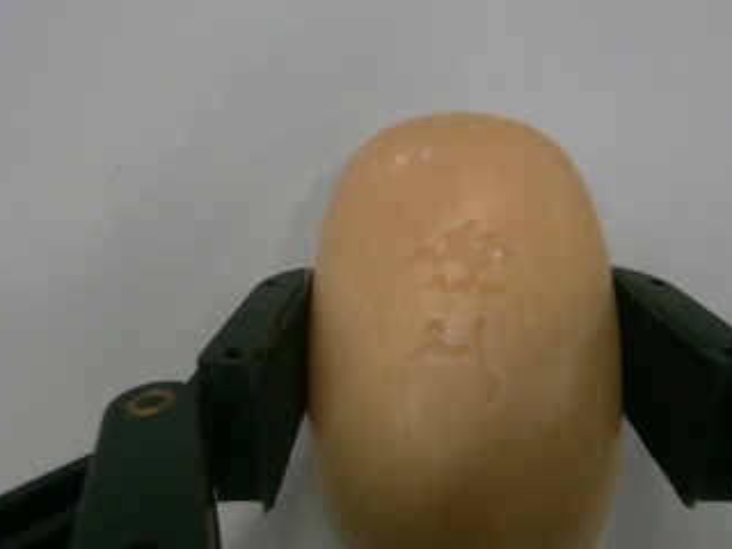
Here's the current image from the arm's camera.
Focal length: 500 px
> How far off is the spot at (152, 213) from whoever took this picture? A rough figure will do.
13 cm
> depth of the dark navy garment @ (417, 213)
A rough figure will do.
not in view
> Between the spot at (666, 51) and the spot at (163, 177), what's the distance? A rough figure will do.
14 cm
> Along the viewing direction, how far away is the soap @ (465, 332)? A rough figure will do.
8 cm
